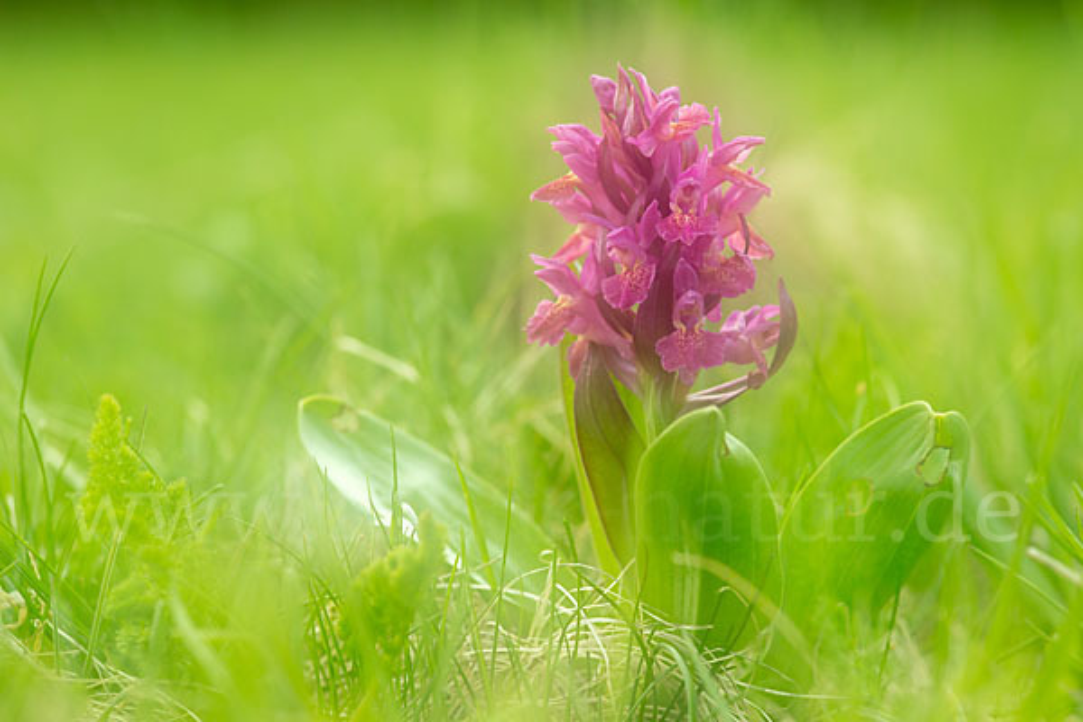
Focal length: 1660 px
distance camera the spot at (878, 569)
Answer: 270 mm
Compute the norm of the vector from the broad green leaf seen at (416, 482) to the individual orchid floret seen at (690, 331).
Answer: 62 mm
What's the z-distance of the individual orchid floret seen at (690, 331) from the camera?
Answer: 262 mm
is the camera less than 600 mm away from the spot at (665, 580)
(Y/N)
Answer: Y
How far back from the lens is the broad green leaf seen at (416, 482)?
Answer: 295 mm
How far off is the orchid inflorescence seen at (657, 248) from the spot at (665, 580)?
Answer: 53 mm
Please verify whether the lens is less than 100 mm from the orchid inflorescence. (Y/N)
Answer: N
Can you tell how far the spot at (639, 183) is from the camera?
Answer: 264 mm
